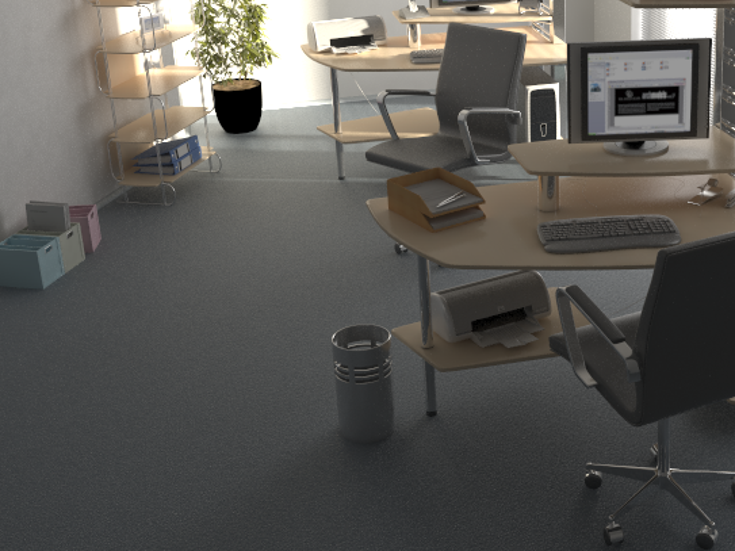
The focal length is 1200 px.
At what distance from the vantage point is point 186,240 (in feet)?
20.7

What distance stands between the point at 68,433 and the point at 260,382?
73 cm

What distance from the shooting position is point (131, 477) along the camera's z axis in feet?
14.0

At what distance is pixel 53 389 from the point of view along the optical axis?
4920 mm

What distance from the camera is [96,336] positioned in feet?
17.5

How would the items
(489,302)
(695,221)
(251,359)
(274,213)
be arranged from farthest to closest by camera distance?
(274,213) → (251,359) → (489,302) → (695,221)

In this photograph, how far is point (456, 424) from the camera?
441cm

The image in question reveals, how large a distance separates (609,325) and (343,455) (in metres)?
1.27

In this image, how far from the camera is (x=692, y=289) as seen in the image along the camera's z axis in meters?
3.19

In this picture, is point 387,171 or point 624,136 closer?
point 624,136

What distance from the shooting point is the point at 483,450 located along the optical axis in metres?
4.24

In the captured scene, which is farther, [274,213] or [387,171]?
[387,171]

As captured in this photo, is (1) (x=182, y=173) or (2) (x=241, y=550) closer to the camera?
(2) (x=241, y=550)

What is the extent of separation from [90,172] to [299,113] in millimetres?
2022

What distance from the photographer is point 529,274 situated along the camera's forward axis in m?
4.52

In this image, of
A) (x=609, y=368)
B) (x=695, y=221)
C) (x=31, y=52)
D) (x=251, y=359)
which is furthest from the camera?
(x=31, y=52)

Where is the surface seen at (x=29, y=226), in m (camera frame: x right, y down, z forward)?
(-1.65, -0.25, 6.08)

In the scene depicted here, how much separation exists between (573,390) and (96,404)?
1828 mm

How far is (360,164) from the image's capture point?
7.27 m

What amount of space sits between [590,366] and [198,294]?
251 cm

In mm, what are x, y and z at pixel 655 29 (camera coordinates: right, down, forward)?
(1872, -1601, 7599)

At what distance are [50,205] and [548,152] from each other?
2.73 meters

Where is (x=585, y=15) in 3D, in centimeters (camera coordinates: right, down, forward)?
(160, -191, 863)
